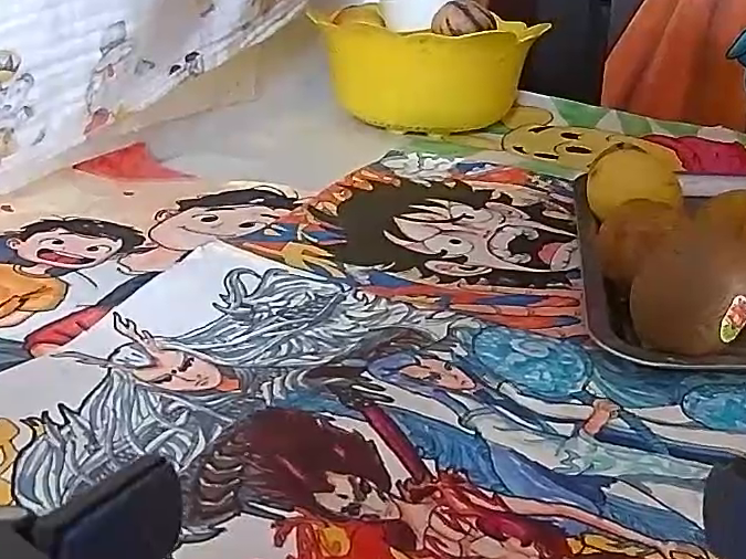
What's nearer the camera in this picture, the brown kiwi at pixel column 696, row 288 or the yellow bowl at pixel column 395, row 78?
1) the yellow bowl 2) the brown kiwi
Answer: 2) the brown kiwi
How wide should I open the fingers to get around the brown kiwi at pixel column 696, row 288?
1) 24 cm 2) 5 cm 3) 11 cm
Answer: 2) 5 cm
